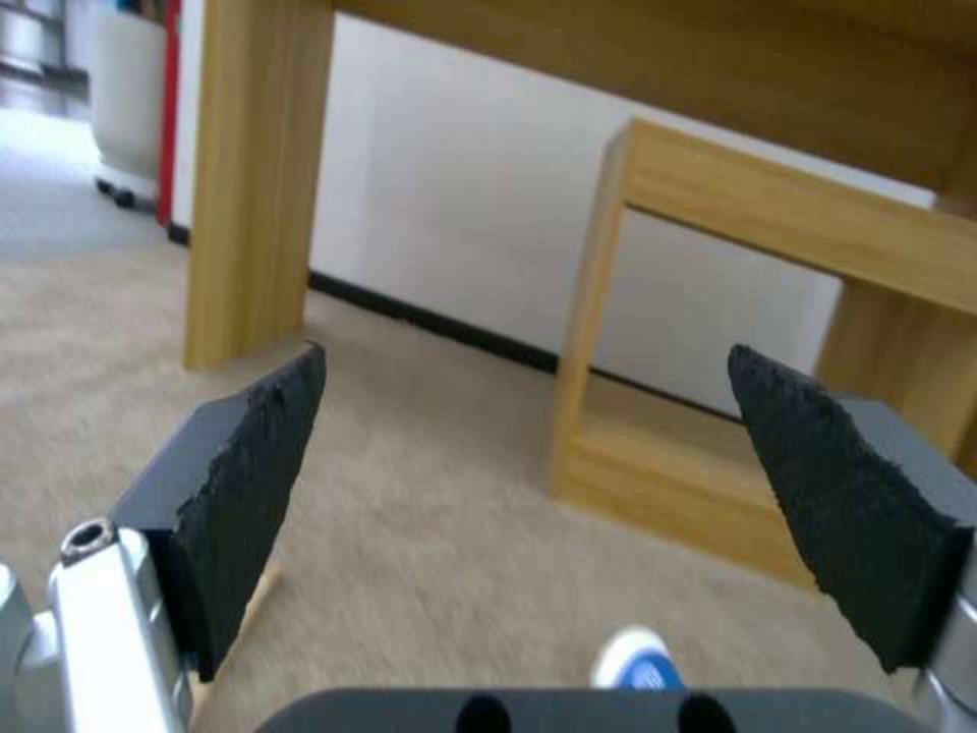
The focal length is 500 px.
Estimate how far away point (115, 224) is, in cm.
157.4
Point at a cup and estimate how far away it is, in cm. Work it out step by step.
Pixel: (637, 661)
Opposite edges: (596, 657), (671, 657)
Size in the image = 671 - 596 = 75 px
True size: about 7.7 cm
Depth = focal length * true size / size in the image = 500 * 7.7 / 75 = 51.3 cm
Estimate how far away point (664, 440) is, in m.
0.970
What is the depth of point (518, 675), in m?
0.539
